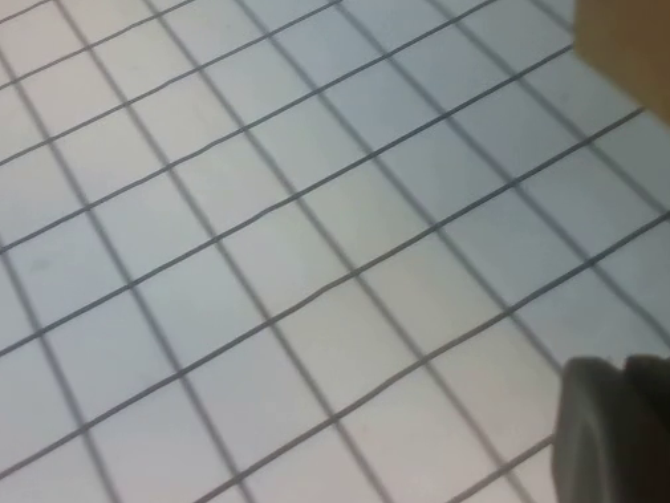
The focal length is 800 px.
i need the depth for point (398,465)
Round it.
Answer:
It's roughly 29 cm from the lens.
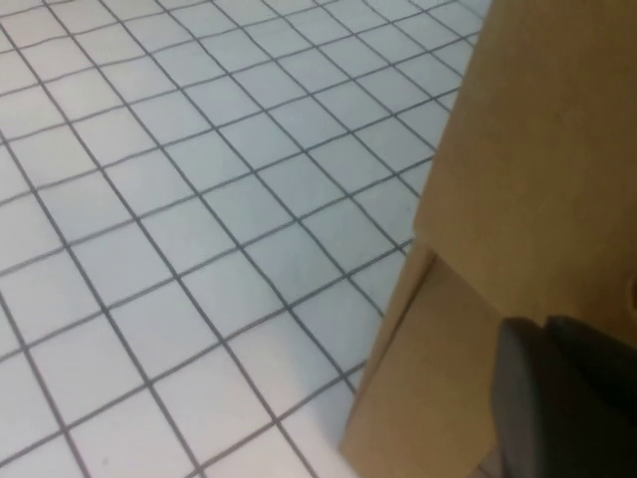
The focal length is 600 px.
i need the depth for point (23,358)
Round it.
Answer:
It's roughly 30 cm from the lens.
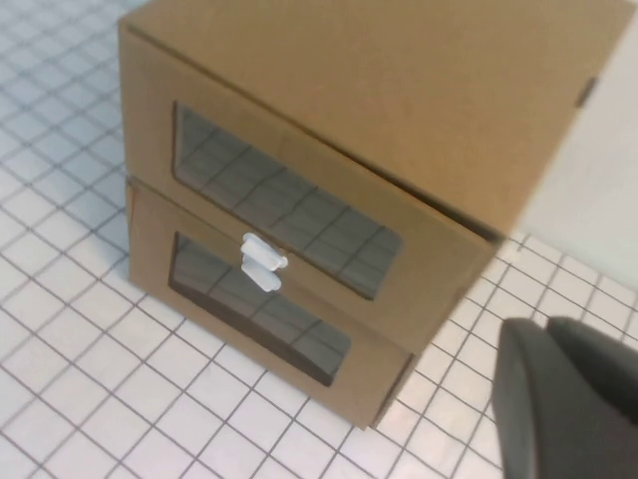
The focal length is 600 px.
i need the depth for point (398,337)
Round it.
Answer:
It's roughly 44 cm from the lens.
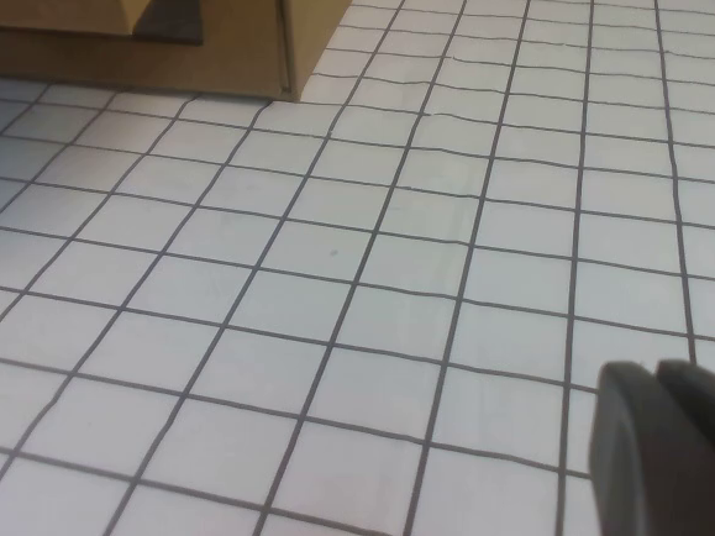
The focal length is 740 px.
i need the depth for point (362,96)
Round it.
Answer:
It's roughly 47 cm from the lens.
